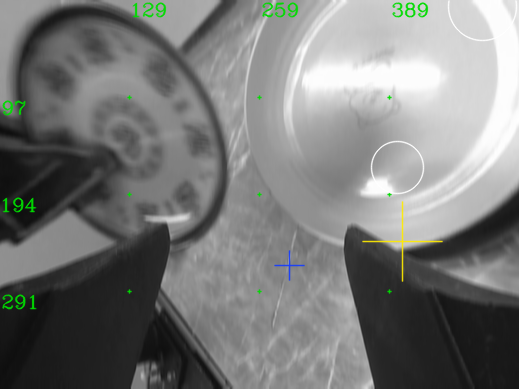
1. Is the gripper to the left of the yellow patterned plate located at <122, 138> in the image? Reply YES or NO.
NO
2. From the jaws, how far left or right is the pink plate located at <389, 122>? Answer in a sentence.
Measured left/right from the fingertips, the pink plate located at <389, 122> sits 0.08 m right.
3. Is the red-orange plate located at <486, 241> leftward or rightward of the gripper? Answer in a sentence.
For alignment with the red-orange plate located at <486, 241>, the direction of travel is right.
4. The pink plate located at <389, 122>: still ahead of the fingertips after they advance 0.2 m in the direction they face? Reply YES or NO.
NO
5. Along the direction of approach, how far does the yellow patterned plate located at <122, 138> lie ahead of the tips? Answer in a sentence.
Along the tool axis, the yellow patterned plate located at <122, 138> sits beyond the tool tip by 0.07 m.
